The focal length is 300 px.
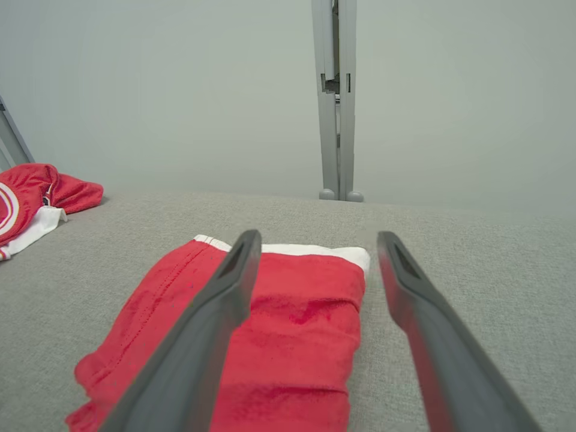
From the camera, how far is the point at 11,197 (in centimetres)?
44.9

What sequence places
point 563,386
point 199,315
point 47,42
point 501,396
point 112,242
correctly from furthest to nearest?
point 47,42 > point 112,242 > point 563,386 > point 199,315 > point 501,396

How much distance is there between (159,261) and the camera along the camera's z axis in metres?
0.24

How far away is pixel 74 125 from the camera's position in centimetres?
87.6

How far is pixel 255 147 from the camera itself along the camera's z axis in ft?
2.41

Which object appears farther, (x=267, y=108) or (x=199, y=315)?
(x=267, y=108)

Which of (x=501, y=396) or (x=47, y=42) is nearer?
(x=501, y=396)

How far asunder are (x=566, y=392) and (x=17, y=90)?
1284mm

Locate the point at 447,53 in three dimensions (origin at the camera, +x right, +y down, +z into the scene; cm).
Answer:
(29.1, -29.7, 51.3)

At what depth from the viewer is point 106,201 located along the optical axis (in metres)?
0.50

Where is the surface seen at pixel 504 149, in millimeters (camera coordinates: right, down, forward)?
(435, -135, 561)

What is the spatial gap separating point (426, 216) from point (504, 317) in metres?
0.17

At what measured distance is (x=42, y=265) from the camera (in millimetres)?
355

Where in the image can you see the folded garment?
(285,336)

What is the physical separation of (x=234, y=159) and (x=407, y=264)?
0.72m

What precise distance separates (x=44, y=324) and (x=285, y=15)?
0.61 meters

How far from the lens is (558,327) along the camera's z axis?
0.683 feet

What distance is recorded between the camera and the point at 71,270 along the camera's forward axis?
33.8 cm
